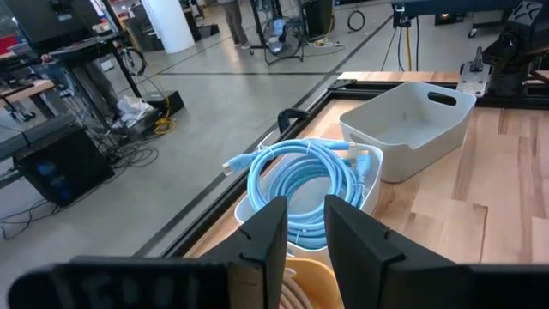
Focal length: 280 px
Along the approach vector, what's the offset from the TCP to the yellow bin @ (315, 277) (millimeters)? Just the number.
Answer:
126
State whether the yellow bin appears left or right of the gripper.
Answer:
right
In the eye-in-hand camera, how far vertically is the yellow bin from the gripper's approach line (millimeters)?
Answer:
155 down
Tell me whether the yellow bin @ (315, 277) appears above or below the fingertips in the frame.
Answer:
below
